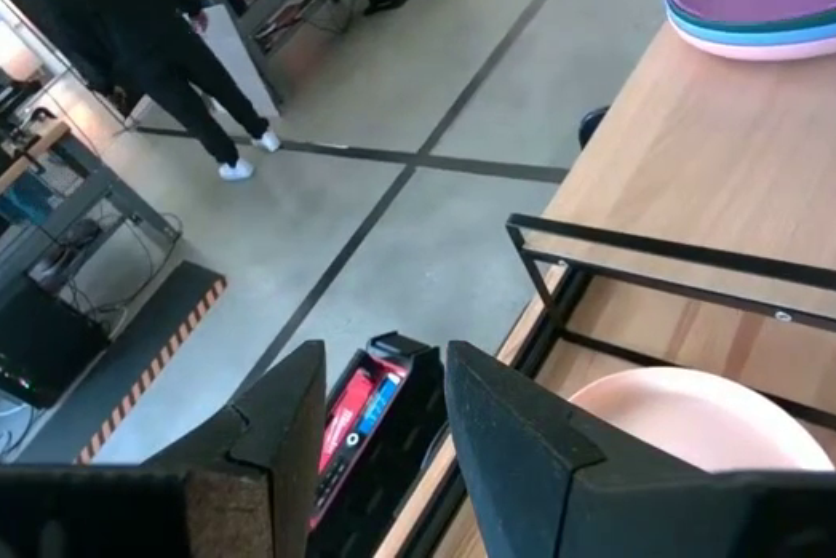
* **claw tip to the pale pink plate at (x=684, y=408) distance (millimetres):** 403
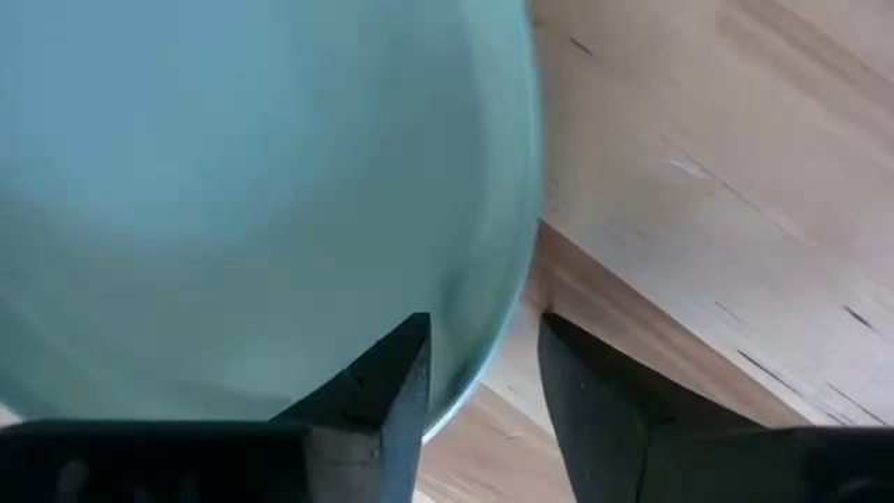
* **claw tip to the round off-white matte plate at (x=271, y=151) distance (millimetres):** 68
